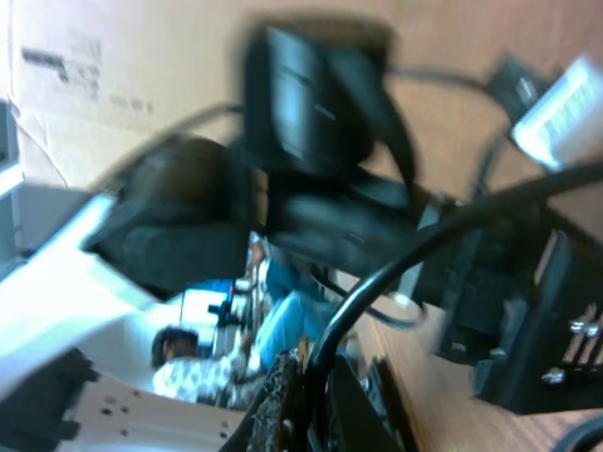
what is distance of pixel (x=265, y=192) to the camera 20.2 cm
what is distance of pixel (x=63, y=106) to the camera 83.0 cm
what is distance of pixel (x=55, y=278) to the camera 21.6 cm
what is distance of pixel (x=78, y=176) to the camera 90.6 cm
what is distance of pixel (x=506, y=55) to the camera 40.4 cm
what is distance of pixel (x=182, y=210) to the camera 18.7 cm
